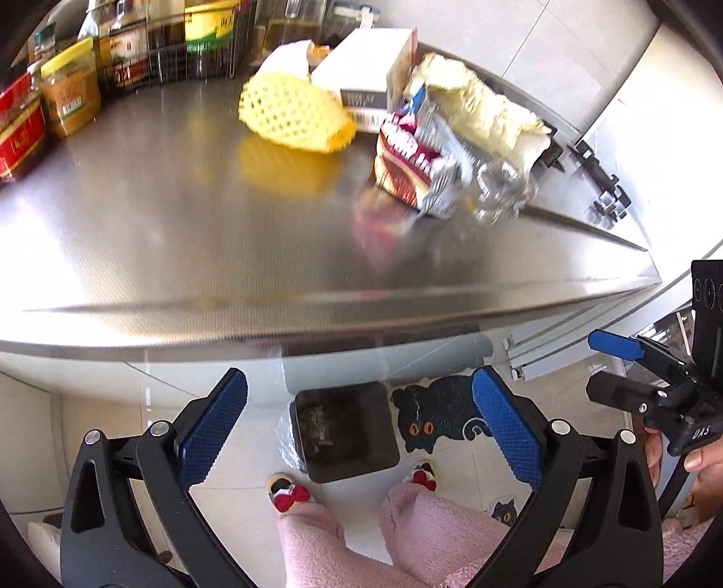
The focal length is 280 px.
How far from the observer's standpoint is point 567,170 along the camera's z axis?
0.379m

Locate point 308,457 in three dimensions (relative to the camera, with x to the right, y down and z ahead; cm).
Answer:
(-10.3, 31.8, 45.7)

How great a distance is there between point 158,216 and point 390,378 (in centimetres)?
57.0

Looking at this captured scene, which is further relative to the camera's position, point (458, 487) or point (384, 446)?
point (458, 487)

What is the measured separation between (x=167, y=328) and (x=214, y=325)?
2.5cm

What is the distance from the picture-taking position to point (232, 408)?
9.0 cm

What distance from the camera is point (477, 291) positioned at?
170mm

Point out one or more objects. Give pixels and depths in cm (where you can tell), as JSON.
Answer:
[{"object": "steel counter", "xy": [158, 217], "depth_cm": 12.9}, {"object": "black trash bin", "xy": [346, 430], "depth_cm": 50.8}, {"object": "yellow foam fruit net", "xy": [294, 111]}, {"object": "white box", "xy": [366, 73], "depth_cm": 14.9}, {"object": "wire rack", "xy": [181, 50]}, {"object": "cat floor mat", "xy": [434, 416], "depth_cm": 94.0}]

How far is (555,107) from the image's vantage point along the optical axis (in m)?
0.581

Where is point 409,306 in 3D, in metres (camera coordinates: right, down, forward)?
(0.026, 0.008, 0.149)

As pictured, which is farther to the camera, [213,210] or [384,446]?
[384,446]

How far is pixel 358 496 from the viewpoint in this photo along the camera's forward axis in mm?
735

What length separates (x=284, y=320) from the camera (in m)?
0.126

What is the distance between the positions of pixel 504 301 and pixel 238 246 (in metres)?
0.170

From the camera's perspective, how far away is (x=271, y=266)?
0.137m

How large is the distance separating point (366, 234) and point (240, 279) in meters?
0.078

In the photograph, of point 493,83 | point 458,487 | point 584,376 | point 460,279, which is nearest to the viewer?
point 460,279

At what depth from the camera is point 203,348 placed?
11.6 centimetres
